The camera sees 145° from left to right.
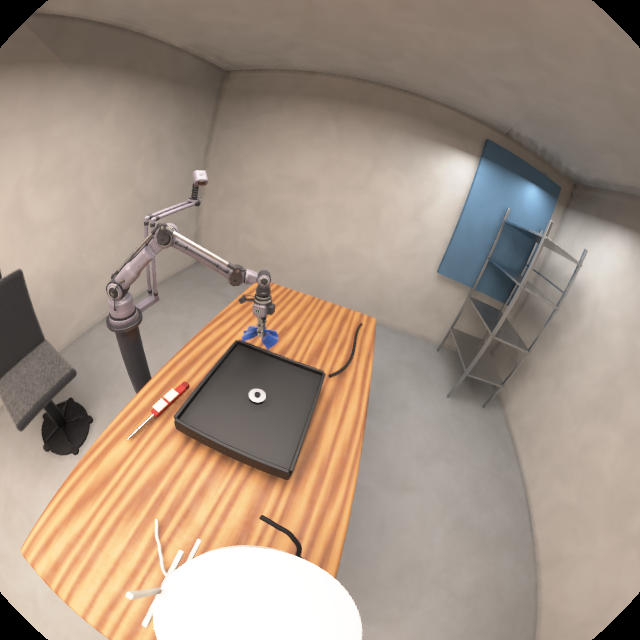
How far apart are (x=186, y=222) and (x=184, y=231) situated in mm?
118

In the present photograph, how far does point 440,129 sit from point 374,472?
10.139 ft

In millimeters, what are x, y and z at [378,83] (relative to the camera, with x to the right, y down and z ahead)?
(594, -2403, 1726)

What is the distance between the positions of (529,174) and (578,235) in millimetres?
838

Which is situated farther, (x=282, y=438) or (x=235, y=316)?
(x=235, y=316)

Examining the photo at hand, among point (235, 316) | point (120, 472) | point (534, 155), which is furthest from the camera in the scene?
point (534, 155)

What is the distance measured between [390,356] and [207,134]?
339.6cm

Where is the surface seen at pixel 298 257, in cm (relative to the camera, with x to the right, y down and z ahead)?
(-25.4, -74.0, 292.8)

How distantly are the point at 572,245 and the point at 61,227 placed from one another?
4.716m

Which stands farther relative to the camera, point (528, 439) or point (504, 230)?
point (504, 230)

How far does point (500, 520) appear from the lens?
3.787ft

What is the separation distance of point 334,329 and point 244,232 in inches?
83.74

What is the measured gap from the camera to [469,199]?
2.049m

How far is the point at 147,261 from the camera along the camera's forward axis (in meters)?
0.717

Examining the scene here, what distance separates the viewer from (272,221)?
9.088ft

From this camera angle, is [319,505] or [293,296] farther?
[293,296]

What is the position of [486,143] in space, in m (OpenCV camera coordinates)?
(1.664, -1.763, 1.704)

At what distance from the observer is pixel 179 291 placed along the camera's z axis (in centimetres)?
260.8

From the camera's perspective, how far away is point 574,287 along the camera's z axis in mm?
1594

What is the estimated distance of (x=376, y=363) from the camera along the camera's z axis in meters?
2.454

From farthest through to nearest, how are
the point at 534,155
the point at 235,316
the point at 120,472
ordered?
the point at 534,155 > the point at 235,316 > the point at 120,472

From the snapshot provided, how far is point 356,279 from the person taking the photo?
9.514 ft

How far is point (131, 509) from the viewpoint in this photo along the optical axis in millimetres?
428
